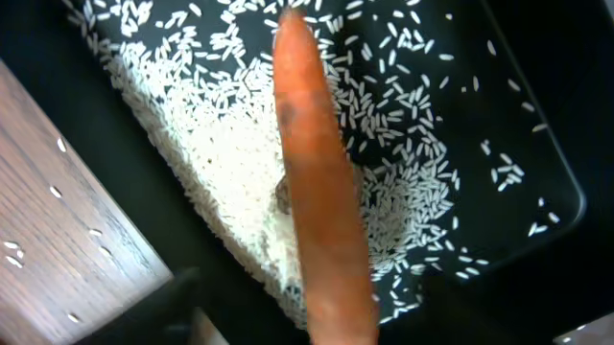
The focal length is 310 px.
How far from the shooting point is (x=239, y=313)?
0.152 metres

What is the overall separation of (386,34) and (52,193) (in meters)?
0.193

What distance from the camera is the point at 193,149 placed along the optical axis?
0.158 meters

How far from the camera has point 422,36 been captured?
0.141 metres

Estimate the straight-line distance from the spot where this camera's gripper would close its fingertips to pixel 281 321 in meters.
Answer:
0.093

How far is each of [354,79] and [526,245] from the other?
0.406 feet

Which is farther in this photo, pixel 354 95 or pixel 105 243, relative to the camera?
pixel 105 243

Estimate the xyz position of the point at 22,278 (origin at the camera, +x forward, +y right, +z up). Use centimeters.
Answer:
(18.2, -17.0, -6.2)

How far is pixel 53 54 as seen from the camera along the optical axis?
13.9 centimetres

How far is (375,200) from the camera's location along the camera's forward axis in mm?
159

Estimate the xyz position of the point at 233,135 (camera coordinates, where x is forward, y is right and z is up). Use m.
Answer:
(0.155, -0.038, 0.019)

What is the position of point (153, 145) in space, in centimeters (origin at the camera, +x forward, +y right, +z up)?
(15.7, -7.9, 1.4)

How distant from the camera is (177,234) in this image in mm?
146

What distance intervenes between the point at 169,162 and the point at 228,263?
0.061 metres

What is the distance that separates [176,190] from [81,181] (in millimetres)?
57

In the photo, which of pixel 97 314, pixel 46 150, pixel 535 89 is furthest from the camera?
pixel 97 314

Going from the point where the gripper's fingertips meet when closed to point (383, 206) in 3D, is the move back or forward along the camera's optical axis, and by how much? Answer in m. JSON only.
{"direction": "forward", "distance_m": 0.064}

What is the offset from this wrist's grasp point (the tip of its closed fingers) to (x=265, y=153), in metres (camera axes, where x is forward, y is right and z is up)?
(0.061, -0.021, 0.043)

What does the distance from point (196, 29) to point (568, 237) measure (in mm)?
209

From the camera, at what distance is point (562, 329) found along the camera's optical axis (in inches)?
5.11

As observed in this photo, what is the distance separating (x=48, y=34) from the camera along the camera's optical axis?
0.462 feet

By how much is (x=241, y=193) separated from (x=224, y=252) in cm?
3.3

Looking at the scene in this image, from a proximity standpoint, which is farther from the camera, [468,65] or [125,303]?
[125,303]

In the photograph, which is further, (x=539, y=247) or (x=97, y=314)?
(x=97, y=314)

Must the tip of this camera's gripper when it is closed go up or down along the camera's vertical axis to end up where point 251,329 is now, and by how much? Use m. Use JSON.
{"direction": "down", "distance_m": 0.044}

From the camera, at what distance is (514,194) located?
0.155 metres

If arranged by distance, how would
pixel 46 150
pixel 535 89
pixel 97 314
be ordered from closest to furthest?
pixel 535 89
pixel 46 150
pixel 97 314
